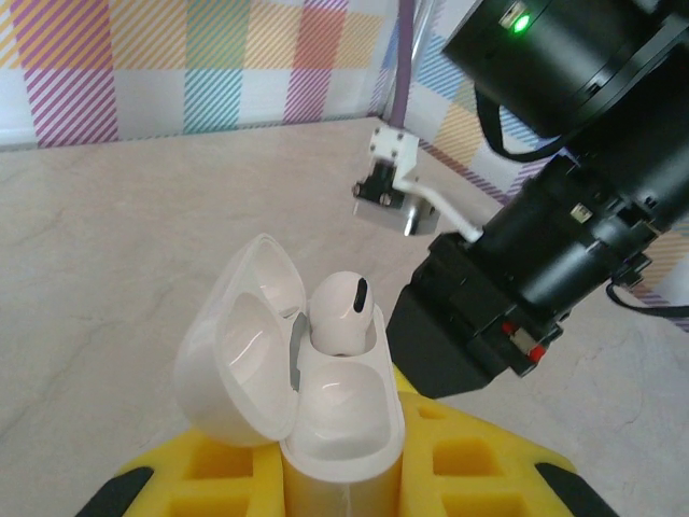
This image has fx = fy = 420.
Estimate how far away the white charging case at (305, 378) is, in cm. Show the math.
Physical size ≈ 3.8 cm
Edges: (201, 311), (402, 442)
Size in pixels = √((402 − 201)² + (442 − 311)²) = 240 px
Distance from the camera = focal length × physical size ÷ size in pixels = 420 × 3.8 ÷ 240 = 6.7 cm
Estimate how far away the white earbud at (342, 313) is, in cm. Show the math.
Physical size ≈ 1.4 cm
Edges: (309, 311), (372, 315)
Size in pixels = √((372 − 309)² + (315 − 311)²) = 63 px
Distance from the camera = focal length × physical size ÷ size in pixels = 420 × 1.4 ÷ 63 = 9.3 cm
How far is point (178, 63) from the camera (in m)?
0.53
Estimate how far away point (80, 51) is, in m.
0.45
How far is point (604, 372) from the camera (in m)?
0.44
